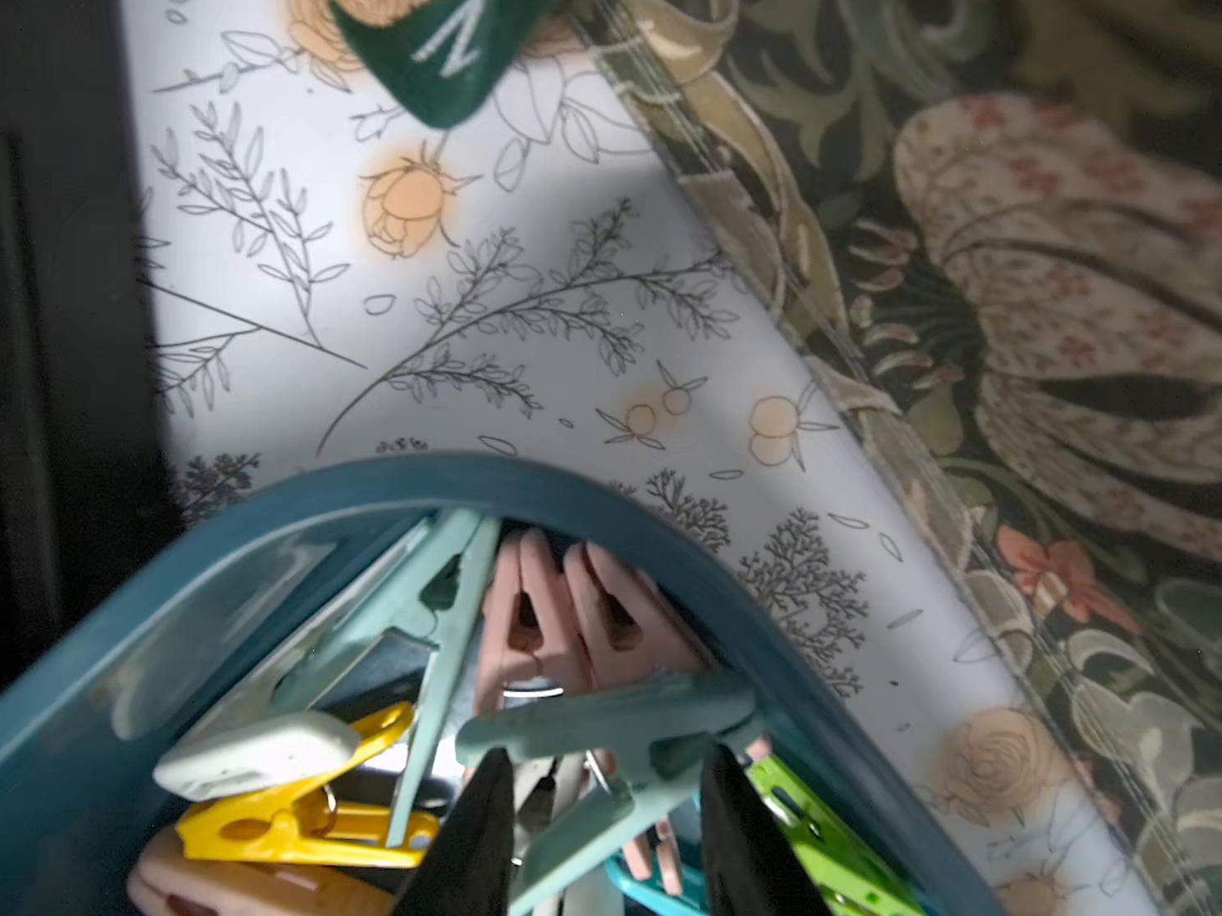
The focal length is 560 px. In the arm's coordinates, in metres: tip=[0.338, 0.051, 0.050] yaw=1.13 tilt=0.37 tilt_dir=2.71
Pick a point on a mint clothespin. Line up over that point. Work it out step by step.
Mint clothespin: at (606, 715)
Where the gripper would land: (604, 755)
Error right in the picture ≈ 0.000 m
Error up in the picture ≈ 0.007 m
Picture right, in the arm's axes = (cos(yaw), sin(yaw)) = (cos(1.13), sin(1.13)) = (0.427, 0.904)
Picture up, in the arm's axes = (-sin(yaw), cos(yaw)) = (-0.904, 0.427)
Move = error right × picture right + error up × picture up = 0.000 × (0.427, 0.904) + 0.007 × (-0.904, 0.427) = (-0.006, 0.003) m
Goal = tip + move = (0.338, 0.051) + (-0.006, 0.003) = (0.332, 0.054) m
Distance to move = √((-0.006)² + 0.003²) = 0.007 m
Lined up already (within 0.02 m)? 0.007 < 0.02, so yes
